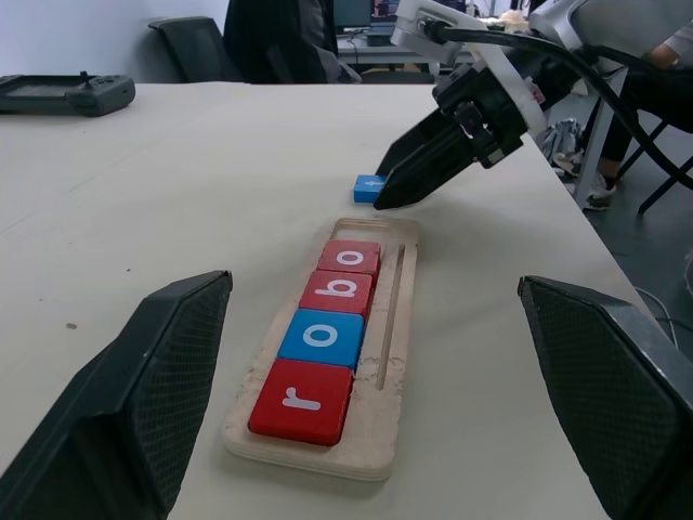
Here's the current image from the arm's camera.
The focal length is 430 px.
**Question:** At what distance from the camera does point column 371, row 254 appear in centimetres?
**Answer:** 23 cm.

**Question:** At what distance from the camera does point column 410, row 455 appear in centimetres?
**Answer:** 14 cm.

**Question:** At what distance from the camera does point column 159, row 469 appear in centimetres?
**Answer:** 6 cm.

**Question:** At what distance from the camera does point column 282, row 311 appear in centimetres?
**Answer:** 20 cm.

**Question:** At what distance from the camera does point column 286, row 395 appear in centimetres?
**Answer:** 15 cm.

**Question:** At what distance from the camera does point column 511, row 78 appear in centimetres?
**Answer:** 23 cm.

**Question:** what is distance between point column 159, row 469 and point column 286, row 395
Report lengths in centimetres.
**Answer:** 9 cm.

